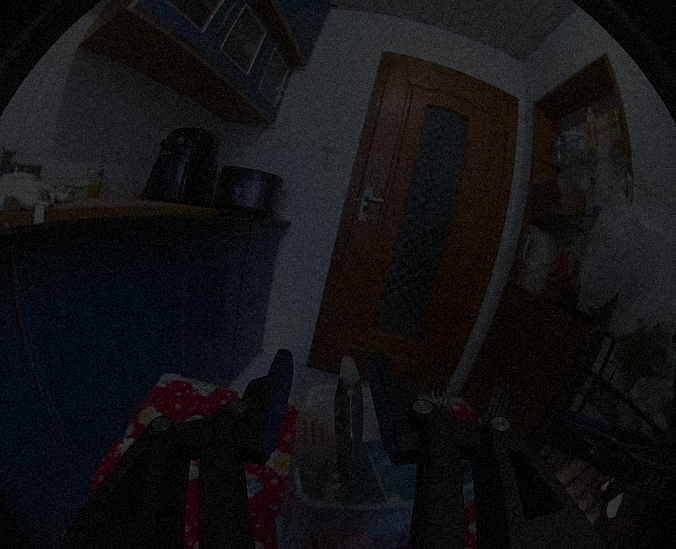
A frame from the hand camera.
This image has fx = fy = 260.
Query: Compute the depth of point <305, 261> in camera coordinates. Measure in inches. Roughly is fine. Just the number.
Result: 54
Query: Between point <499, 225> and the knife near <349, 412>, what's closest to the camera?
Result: knife near <349, 412>
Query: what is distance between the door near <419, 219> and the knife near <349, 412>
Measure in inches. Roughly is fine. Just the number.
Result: 49
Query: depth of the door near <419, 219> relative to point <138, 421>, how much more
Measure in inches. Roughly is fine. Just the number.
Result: 39
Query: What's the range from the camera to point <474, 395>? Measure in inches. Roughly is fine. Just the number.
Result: 44
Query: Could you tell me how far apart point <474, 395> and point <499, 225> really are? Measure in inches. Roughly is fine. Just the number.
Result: 36
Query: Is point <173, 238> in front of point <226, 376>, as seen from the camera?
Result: yes
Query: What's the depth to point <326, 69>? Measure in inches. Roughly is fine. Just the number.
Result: 43
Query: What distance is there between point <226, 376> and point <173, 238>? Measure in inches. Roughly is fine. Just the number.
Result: 30
